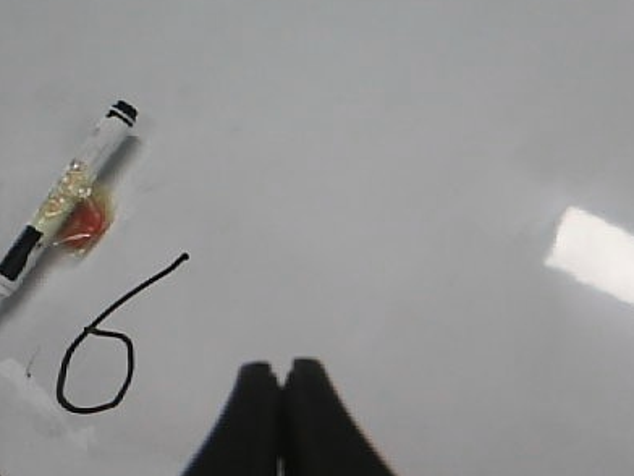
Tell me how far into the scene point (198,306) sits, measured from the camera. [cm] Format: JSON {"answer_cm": 39.4}
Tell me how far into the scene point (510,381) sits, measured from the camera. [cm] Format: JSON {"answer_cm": 34.7}
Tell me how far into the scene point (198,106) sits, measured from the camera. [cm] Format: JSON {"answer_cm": 44.2}
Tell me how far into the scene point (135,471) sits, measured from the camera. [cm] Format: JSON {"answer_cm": 36.9}
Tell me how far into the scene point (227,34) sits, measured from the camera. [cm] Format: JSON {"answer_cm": 45.6}
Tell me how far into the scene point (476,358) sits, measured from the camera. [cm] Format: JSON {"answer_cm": 35.4}
